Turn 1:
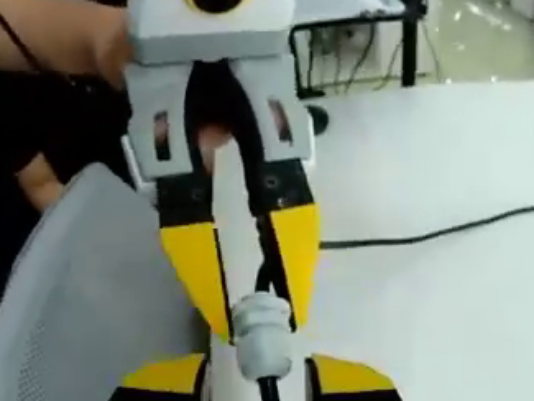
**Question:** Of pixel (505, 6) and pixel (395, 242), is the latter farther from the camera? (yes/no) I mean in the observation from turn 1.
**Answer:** No.

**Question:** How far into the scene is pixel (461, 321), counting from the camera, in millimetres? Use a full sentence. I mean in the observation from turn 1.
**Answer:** The photo places pixel (461, 321) at a depth of 281 mm.

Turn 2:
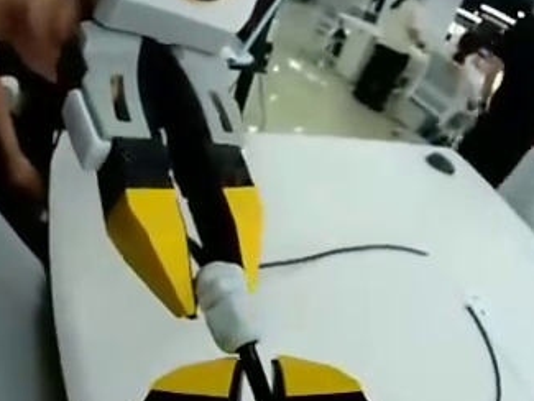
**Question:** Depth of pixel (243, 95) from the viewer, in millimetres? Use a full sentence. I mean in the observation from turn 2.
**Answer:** Pixel (243, 95) appears at a camera distance of 779 mm.

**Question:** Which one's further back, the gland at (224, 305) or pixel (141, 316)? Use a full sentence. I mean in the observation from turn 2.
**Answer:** Of the gland at (224, 305) and pixel (141, 316), the one sitting further away is pixel (141, 316).

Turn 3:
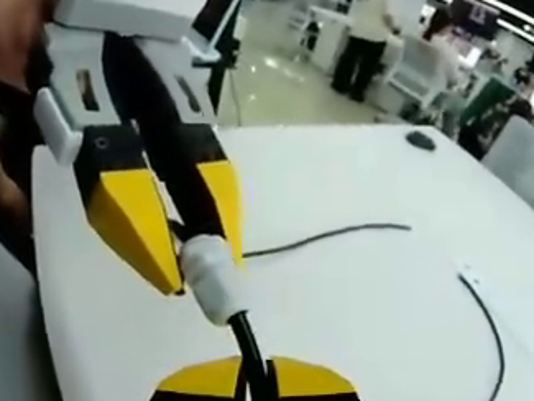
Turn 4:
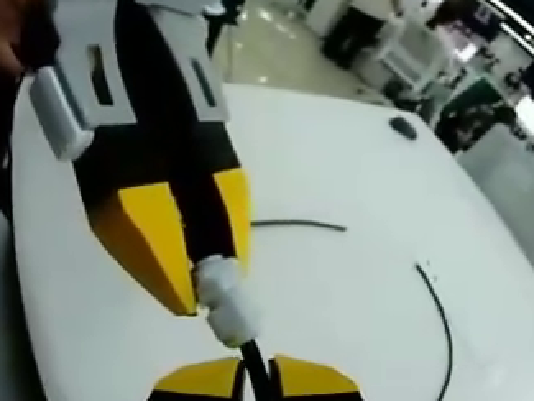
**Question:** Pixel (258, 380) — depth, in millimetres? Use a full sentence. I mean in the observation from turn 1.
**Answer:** The distance from the camera to pixel (258, 380) is 106 mm.

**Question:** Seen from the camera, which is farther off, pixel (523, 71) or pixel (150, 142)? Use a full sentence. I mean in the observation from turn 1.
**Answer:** Of pixel (523, 71) and pixel (150, 142), the one with the larger depth is pixel (523, 71).

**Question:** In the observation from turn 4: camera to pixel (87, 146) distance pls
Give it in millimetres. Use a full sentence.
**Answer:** The camera is separated from pixel (87, 146) by 100 mm.

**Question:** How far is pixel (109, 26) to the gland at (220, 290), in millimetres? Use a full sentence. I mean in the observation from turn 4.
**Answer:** The Euclidean distance from pixel (109, 26) to the gland at (220, 290) measures 106 mm.

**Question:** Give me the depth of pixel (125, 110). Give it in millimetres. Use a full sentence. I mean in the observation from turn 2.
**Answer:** From where the picture was taken, pixel (125, 110) is about 128 mm away.

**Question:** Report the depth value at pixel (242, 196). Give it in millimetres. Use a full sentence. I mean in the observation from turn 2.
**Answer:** From the lens, pixel (242, 196) is about 152 mm away.

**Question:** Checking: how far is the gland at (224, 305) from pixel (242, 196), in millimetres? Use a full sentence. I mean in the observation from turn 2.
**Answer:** The vector from the gland at (224, 305) to pixel (242, 196) has a length of 51 mm.

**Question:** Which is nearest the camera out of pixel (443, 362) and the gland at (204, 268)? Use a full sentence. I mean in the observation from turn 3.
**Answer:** Checking pixel (443, 362) against the gland at (204, 268), the one with less depth is the gland at (204, 268).

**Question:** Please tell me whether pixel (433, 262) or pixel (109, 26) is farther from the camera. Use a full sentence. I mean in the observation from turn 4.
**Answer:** Between pixel (109, 26) and pixel (433, 262), the one that lies farther from the camera is pixel (433, 262).

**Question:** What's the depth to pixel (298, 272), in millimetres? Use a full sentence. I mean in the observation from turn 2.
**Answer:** From where the picture was taken, pixel (298, 272) is about 443 mm away.

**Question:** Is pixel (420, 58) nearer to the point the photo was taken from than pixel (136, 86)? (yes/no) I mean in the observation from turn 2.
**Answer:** No.

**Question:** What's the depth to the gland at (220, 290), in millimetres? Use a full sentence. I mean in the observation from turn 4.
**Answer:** From the lens, the gland at (220, 290) is about 117 mm away.

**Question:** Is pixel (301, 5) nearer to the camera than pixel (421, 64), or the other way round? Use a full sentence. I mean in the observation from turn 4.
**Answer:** Looking at pixel (421, 64) and pixel (301, 5), the camera sits closer to pixel (421, 64).

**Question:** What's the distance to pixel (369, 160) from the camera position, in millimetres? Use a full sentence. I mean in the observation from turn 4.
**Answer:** Relative to the camera, pixel (369, 160) sits at a depth of 727 mm.

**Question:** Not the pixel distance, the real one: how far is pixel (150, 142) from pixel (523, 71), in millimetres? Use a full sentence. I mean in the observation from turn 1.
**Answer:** The distance of pixel (150, 142) from pixel (523, 71) is about 2869 mm.

